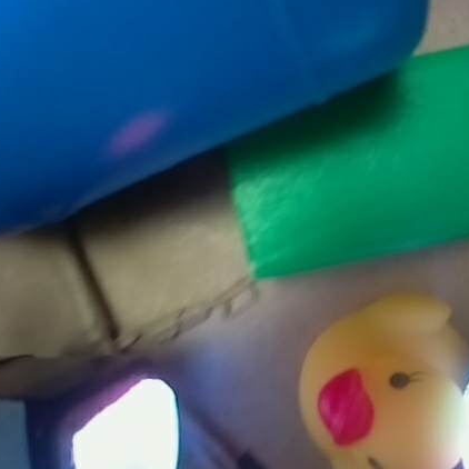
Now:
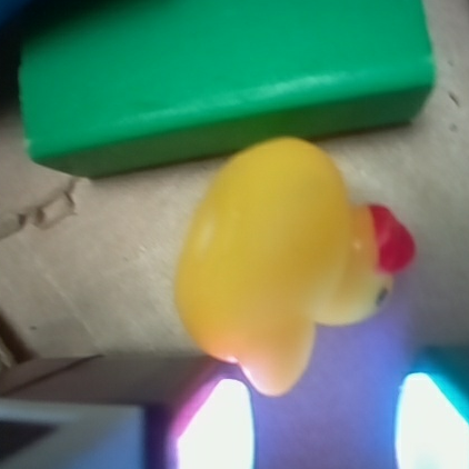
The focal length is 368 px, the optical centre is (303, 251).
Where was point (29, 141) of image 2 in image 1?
[253, 264]
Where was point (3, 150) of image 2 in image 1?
[178, 246]
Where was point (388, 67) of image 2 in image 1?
out of view
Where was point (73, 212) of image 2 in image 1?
[257, 302]
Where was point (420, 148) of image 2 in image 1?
out of view
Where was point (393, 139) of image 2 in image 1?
out of view
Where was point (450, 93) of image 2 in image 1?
out of view
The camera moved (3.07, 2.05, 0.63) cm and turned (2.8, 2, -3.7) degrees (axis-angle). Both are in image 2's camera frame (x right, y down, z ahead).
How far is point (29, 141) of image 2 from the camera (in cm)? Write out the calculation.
Same point in image 1: (253, 264)
Lens distortion: too large to triangulate
Estimated depth ≈ 5.2 cm
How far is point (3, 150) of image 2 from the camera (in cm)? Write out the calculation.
Same point in image 1: (178, 246)
Lens distortion: too large to triangulate
Estimated depth ≈ 6.7 cm
